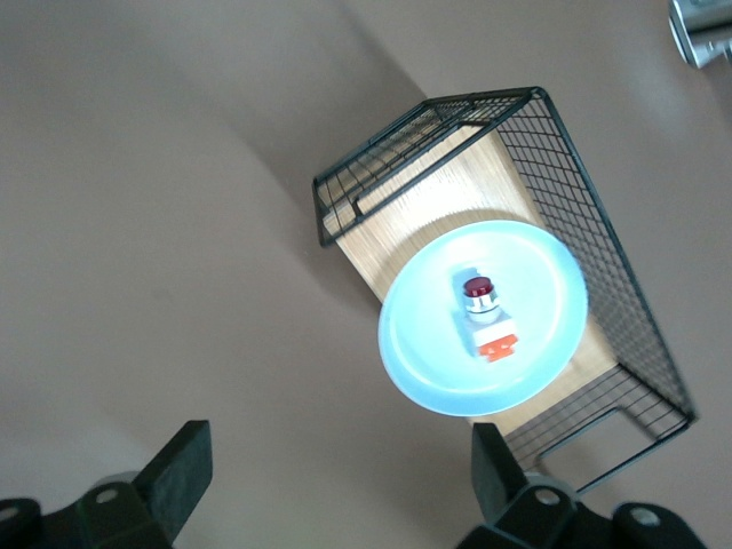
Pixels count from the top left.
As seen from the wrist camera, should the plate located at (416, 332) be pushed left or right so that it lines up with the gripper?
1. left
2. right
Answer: 1. left
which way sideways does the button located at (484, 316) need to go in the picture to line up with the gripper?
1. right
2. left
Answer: 2. left
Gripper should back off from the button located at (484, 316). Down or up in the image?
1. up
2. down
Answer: 2. down
